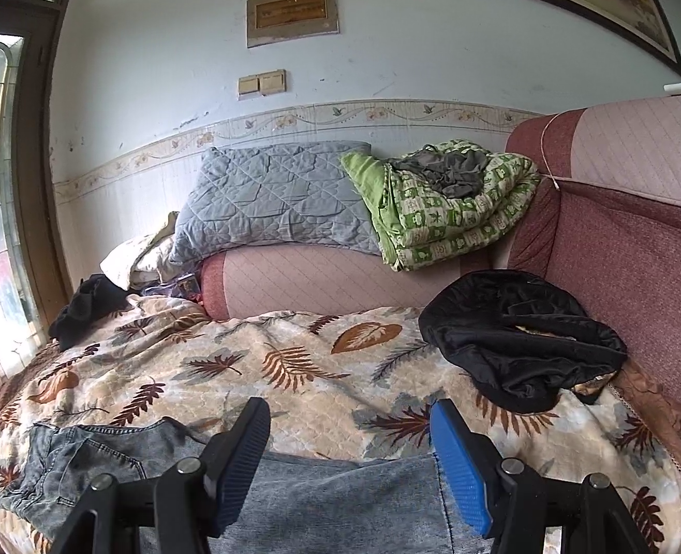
The actual distance between the jeans @ (331, 513) and the point at (157, 157) is close to one hundred twenty-seven centimetres.
The Euclidean distance from the point at (386, 370) to the point at (285, 325) measures twenty-nine centimetres.
Seen from the camera, the point at (611, 208) lies at a depth of forty-nine centimetres.
